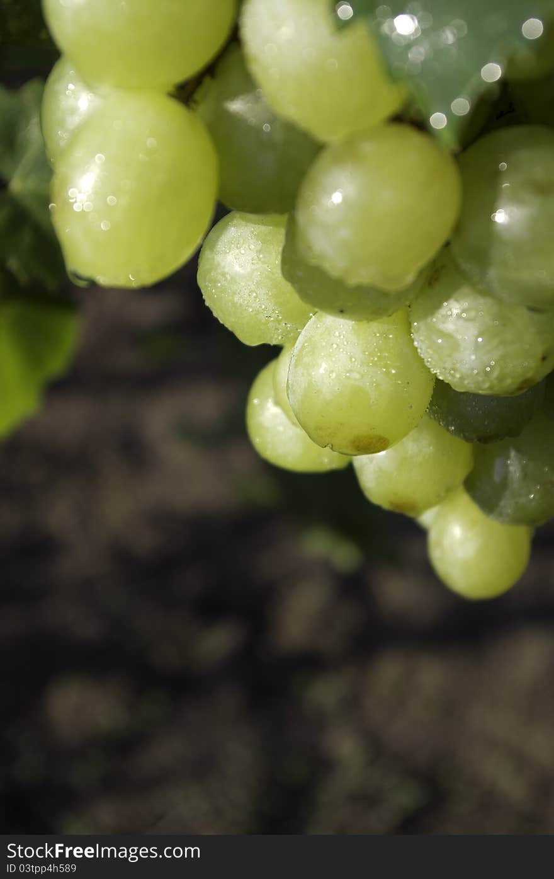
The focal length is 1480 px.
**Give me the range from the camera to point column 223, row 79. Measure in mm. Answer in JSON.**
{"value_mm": 143}

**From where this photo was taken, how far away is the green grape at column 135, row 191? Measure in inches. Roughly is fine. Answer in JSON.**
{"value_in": 6}

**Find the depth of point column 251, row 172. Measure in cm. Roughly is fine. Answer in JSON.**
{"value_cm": 14}

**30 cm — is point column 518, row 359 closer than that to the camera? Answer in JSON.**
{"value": true}

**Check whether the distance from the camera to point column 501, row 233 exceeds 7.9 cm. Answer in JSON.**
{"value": true}

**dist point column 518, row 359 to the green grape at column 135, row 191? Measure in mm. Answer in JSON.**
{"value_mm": 45}

